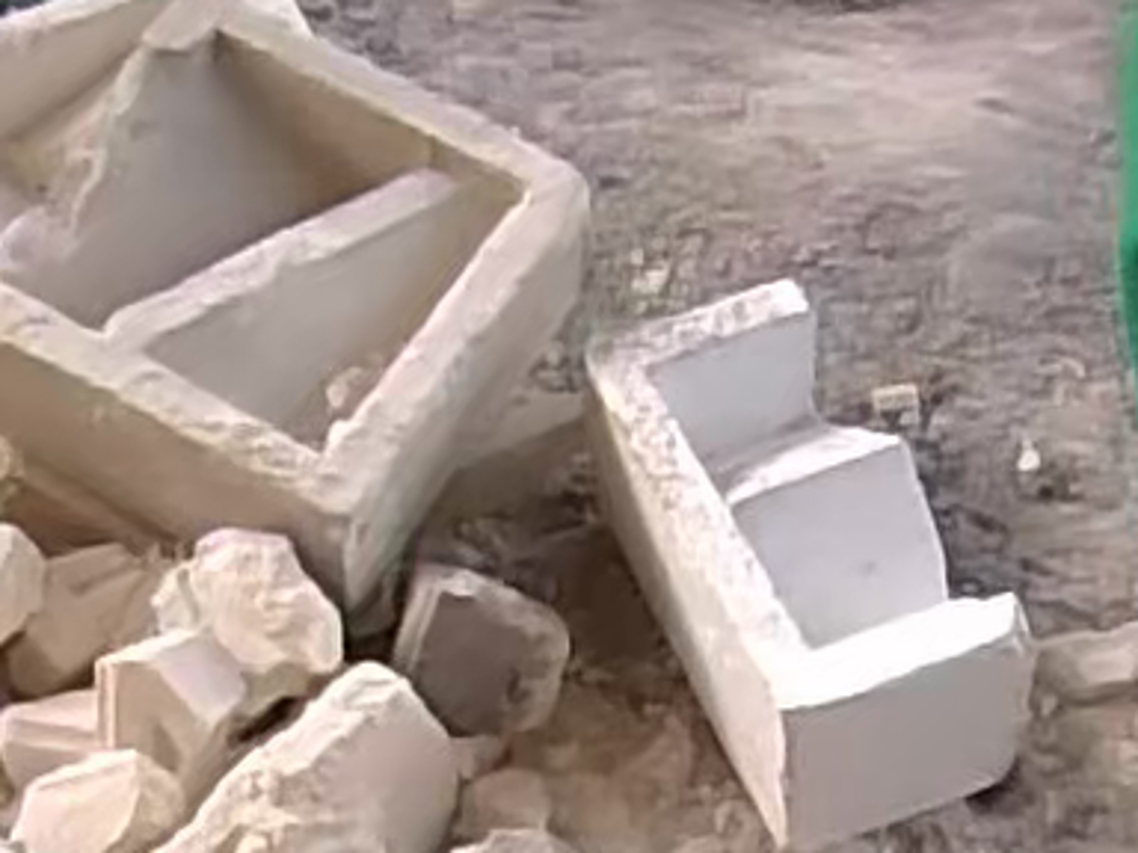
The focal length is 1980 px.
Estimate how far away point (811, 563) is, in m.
0.742
